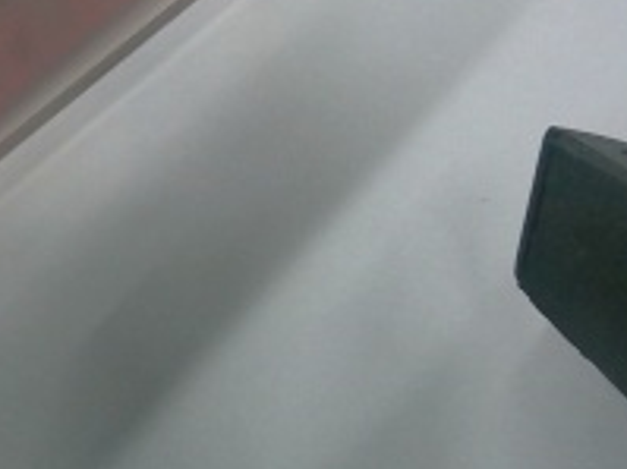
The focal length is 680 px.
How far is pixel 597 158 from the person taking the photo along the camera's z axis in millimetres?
89

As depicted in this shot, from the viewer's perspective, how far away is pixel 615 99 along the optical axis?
145 mm

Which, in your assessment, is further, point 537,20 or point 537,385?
point 537,20

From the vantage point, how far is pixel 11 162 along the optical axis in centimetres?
12.8

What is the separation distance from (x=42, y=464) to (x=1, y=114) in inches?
2.55

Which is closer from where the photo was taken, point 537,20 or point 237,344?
point 237,344

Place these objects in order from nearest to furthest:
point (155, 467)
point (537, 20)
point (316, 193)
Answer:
point (155, 467), point (316, 193), point (537, 20)

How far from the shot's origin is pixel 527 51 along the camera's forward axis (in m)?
0.148

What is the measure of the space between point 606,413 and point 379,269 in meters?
0.040

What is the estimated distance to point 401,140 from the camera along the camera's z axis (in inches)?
5.40

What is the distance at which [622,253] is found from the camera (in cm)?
8.6

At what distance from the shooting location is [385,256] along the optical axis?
127 mm

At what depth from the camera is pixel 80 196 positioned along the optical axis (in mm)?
126

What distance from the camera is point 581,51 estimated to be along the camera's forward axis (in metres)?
0.149

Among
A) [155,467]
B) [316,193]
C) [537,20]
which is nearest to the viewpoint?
[155,467]

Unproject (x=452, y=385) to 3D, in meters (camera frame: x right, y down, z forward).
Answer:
(0.021, 0.024, 0.119)

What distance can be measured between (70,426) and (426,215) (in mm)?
73

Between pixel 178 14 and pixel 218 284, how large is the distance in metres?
0.064

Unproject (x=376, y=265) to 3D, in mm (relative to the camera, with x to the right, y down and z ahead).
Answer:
(10, 5, 126)

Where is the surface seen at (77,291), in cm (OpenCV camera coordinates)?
(-4.2, 1.0, 11.9)

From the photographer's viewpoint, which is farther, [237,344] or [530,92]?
[530,92]

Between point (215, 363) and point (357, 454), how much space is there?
1.03 inches

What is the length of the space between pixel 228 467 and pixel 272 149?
0.059 meters
